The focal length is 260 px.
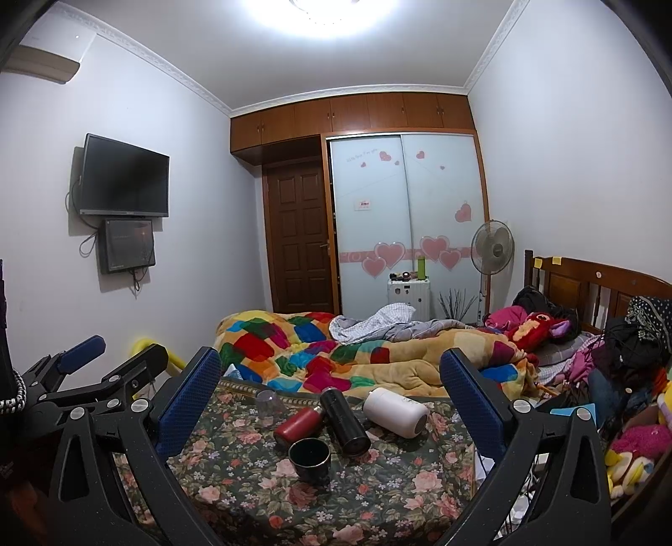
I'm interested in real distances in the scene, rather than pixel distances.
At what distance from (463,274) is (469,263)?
0.383 feet

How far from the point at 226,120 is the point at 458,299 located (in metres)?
3.10

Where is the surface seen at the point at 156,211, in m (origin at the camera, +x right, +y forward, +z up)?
(-1.124, 1.400, 0.438)

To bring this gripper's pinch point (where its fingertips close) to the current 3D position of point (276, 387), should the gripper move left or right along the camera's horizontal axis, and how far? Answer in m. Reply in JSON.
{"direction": "left", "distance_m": 0.187}

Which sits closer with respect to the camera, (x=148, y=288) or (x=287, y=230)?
(x=148, y=288)

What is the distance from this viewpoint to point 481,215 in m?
2.19

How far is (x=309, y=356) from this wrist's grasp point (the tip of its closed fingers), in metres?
1.05

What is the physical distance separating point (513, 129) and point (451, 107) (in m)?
0.94

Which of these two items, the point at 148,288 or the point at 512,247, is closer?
the point at 148,288

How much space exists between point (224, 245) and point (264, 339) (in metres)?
1.63

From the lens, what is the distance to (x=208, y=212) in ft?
7.04

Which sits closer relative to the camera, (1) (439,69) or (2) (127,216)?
(2) (127,216)

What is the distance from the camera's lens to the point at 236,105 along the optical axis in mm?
2264

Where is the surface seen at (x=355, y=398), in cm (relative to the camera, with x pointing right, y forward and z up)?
(9.1, 77.1, -38.8)

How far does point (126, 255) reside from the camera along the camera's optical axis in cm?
115.4

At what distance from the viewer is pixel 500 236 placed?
169.6cm

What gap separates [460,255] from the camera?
2.27 metres

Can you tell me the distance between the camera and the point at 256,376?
90.7 centimetres

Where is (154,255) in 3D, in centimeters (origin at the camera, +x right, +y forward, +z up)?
(-110.0, 138.9, 13.9)

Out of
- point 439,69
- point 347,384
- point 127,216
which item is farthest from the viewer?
point 439,69

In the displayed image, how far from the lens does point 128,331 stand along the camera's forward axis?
3.924ft

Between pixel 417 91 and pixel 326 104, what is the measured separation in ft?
3.18

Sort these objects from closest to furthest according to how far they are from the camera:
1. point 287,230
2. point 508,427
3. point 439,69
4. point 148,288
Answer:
point 508,427
point 148,288
point 439,69
point 287,230

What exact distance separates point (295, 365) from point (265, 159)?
268.0 cm

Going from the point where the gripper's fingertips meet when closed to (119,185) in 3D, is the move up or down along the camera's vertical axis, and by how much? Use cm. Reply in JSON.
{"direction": "up", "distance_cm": 56.4}

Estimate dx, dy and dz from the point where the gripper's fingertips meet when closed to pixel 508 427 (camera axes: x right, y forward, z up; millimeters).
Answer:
(63, -65, -17)

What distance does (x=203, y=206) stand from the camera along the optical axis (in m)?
2.07
